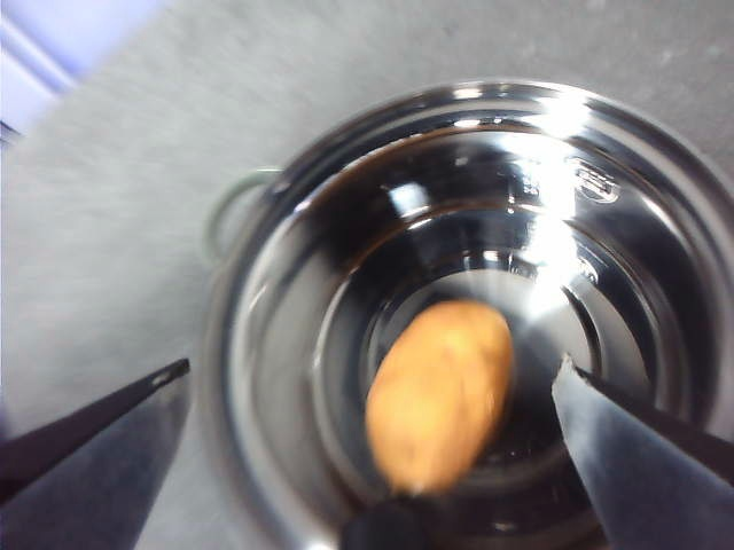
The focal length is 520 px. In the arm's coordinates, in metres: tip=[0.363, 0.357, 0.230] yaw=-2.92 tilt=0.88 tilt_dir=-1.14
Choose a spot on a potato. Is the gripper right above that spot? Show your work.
Potato: pixel (439, 390)
Where the gripper would land: (431, 441)
Error right in the picture ≈ 0.005 m
Error up in the picture ≈ 0.021 m
Picture right, in the arm's axes = (cos(yaw), sin(yaw)) = (cos(-2.92), sin(-2.92)) = (-0.976, -0.220)
Picture up, in the arm's axes = (-sin(yaw), cos(yaw)) = (0.220, -0.976)
Move = error right * picture right + error up * picture up = 0.005 * (-0.976, -0.220) + 0.021 * (0.220, -0.976) = (0.000, -0.022) m
Target = tip + move = (0.363, 0.357) + (0.000, -0.022) = (0.363, 0.335) m
Length of the move = sqrt(0.000^2 + (-0.022)^2) = 0.022 m
Lined up (within 0.02 m)? 0.022 >= 0.02, so no
